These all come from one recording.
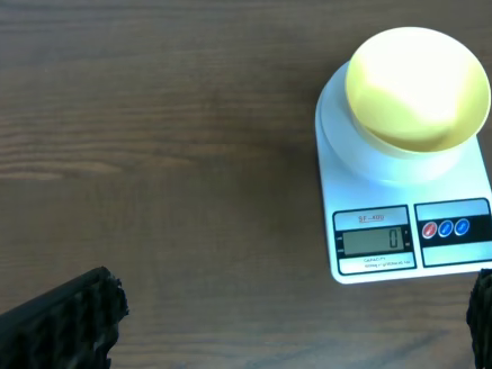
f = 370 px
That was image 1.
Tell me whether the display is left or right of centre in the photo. right
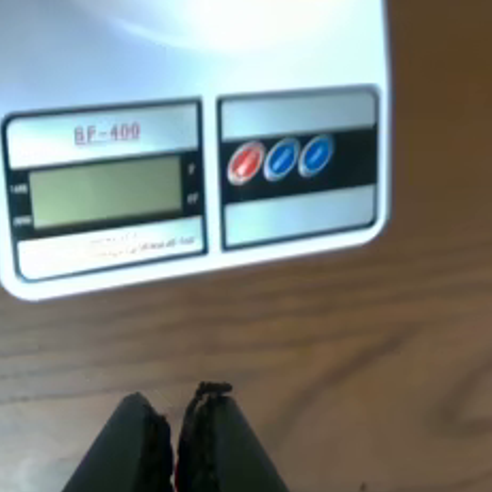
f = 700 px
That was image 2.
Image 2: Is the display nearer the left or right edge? left
